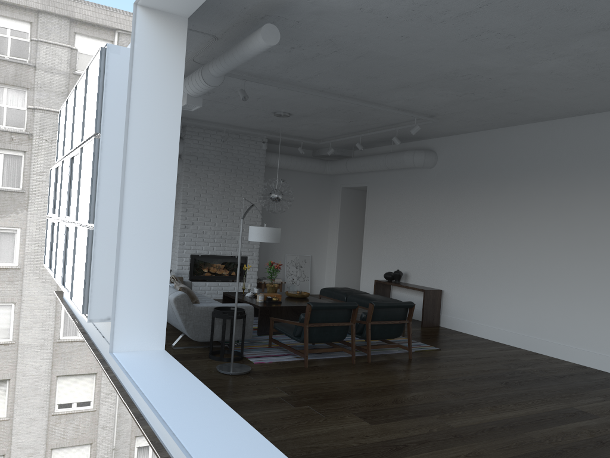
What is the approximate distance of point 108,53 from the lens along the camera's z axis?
447cm

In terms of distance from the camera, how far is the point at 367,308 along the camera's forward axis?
8.22 m

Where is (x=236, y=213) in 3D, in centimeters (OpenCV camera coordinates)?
(-134, -30, 1031)

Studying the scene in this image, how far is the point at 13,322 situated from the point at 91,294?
11.5m

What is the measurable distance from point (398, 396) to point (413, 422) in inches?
25.8

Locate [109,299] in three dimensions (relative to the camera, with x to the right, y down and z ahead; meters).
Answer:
(-1.68, 0.61, 4.55)

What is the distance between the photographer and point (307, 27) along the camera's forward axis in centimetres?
458

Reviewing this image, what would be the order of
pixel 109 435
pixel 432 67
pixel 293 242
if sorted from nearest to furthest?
1. pixel 432 67
2. pixel 293 242
3. pixel 109 435

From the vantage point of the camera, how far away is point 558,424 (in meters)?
4.44

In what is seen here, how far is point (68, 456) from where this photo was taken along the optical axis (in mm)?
14937

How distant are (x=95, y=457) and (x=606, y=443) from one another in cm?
1486

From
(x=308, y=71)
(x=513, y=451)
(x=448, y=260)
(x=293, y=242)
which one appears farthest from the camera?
(x=293, y=242)

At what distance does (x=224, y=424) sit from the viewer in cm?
237

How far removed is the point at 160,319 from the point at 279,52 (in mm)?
3003

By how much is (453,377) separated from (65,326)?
12333 mm

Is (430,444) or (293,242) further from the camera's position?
(293,242)

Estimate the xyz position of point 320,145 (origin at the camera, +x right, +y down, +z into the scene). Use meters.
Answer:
(0.32, -1.74, 11.06)

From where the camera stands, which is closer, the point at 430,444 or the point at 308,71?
the point at 430,444

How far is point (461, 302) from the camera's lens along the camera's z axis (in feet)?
28.0

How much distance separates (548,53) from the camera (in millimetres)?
4777

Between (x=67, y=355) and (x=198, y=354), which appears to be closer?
(x=198, y=354)

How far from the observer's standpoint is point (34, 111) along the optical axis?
1417cm

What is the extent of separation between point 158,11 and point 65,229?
10.9ft
